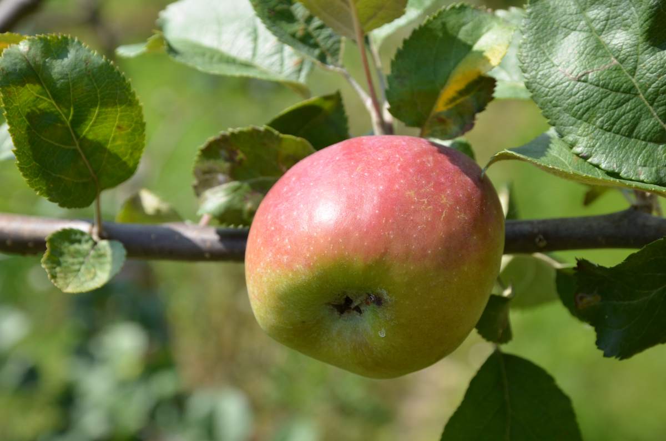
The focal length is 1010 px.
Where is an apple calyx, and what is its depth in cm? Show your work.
Pixel: (357, 304)
Edges: (333, 308), (383, 298)
Span in the image = sqrt((383 - 333)^2 + (308 - 298)^2) = 51 px
Physical span: about 1.4 cm
Depth = focal length * physical span / span in the image = 1010 * 1.4 / 51 = 27.7 cm
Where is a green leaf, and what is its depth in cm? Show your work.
Pixel: (243, 168)
Edges: (202, 199), (292, 136)
Span in the image = sqrt((292 - 202)^2 + (199 - 136)^2) = 110 px
Physical span: about 3.5 cm
Depth = focal length * physical span / span in the image = 1010 * 3.5 / 110 = 32.1 cm
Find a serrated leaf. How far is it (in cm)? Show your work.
Pixel: (447, 70)
Edges: (410, 125), (485, 12)
Span in the image = sqrt((485 - 410)^2 + (125 - 12)^2) = 136 px
Physical span: about 4.1 cm
Depth = focal length * physical span / span in the image = 1010 * 4.1 / 136 = 30.4 cm
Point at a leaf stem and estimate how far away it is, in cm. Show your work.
Pixel: (382, 86)
Edges: (372, 39), (390, 133)
Span in the image = sqrt((390 - 372)^2 + (133 - 39)^2) = 96 px
Physical span: about 3.3 cm
Depth = focal length * physical span / span in the image = 1010 * 3.3 / 96 = 34.7 cm
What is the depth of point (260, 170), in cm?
32.2
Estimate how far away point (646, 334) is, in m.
0.278
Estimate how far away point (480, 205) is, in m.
0.274
